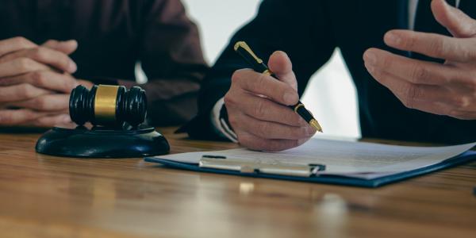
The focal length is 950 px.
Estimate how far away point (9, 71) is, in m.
1.03
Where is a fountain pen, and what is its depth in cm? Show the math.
Location: (266, 71)
Opposite edges: (236, 42), (321, 132)
Apparent size = sqrt((321 - 236)^2 + (132 - 42)^2) = 124 px
Actual size ≈ 11.3 cm
Depth = focal length * actual size / apparent size = 950 * 11.3 / 124 = 86.6 cm
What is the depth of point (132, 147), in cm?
79.6
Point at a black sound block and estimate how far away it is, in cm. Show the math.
Location: (102, 142)
Opposite edges: (37, 142), (167, 143)
Apparent size = sqrt((167 - 37)^2 + (143 - 142)^2) = 130 px
Actual size ≈ 10.9 cm
Depth = focal length * actual size / apparent size = 950 * 10.9 / 130 = 79.7 cm
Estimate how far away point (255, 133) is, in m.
0.86
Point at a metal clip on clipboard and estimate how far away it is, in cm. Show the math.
Location: (259, 166)
Opposite edges: (199, 163), (324, 169)
Apparent size = sqrt((324 - 199)^2 + (169 - 163)^2) = 125 px
Actual size ≈ 9.4 cm
Depth = focal length * actual size / apparent size = 950 * 9.4 / 125 = 71.4 cm
